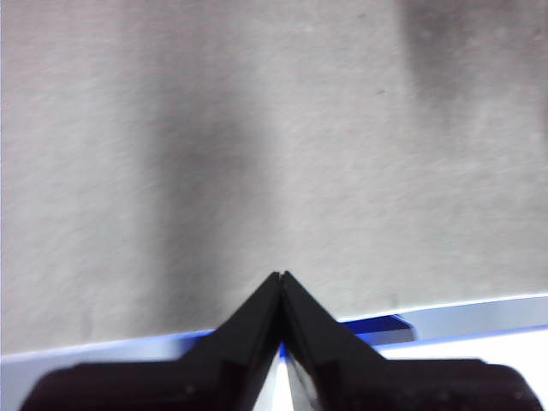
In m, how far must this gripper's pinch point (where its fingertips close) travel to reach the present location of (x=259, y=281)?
0.17

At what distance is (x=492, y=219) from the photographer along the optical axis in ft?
1.13

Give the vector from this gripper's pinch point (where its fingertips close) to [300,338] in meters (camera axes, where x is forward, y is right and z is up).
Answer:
(-0.035, 0.003, 0.000)

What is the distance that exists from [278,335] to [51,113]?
251mm

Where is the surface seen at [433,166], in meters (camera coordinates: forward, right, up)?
(0.339, 0.133, 0.034)

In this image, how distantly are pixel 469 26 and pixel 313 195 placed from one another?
9.23 inches

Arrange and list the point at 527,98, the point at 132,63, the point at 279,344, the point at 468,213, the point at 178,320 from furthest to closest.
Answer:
the point at 527,98
the point at 468,213
the point at 132,63
the point at 178,320
the point at 279,344

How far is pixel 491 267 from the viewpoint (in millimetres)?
335

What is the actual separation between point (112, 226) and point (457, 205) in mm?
279

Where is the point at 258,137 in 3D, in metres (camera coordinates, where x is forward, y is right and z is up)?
(0.307, -0.018, 0.054)

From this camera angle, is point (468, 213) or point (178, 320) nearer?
point (178, 320)

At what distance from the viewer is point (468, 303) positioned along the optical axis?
32.5 centimetres

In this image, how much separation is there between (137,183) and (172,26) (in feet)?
0.42

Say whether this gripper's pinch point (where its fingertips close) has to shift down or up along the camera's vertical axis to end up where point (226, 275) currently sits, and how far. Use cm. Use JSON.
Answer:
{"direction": "down", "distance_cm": 2.1}

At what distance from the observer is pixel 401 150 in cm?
33.5

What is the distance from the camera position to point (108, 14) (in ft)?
0.98

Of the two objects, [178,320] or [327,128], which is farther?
[327,128]

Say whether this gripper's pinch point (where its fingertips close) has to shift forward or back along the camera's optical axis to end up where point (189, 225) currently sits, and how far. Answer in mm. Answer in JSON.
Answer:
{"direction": "forward", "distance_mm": 160}

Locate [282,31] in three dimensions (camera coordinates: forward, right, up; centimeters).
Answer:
(32.8, 0.1, 14.7)

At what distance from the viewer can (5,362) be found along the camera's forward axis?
244mm

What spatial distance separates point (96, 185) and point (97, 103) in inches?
2.41

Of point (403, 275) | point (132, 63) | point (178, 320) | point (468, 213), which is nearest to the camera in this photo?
point (178, 320)

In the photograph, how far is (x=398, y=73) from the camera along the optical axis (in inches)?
13.67

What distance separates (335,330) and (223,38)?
0.934 ft

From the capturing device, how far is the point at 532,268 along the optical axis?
345 millimetres

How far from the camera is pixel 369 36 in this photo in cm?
34.7

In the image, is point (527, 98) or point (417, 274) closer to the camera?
point (417, 274)
